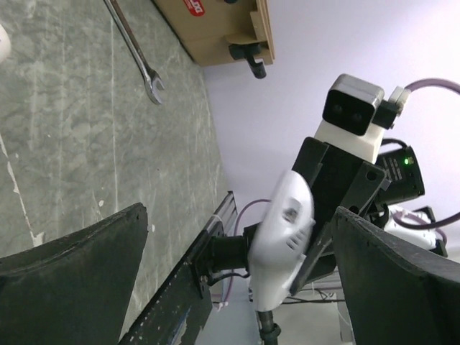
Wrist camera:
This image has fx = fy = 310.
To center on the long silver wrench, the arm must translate left.
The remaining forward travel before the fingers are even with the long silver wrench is 0.31 metres.
